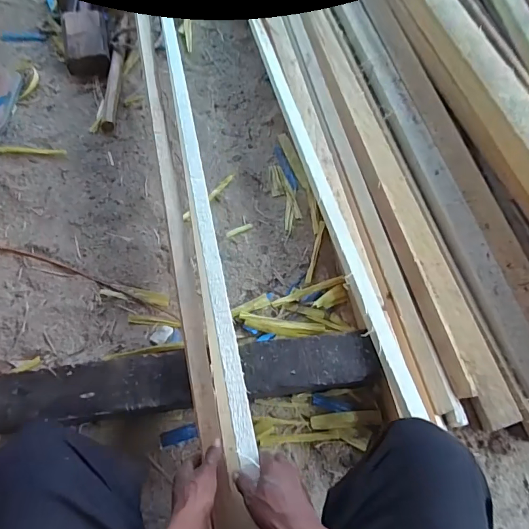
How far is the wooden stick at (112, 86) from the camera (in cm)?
110.9
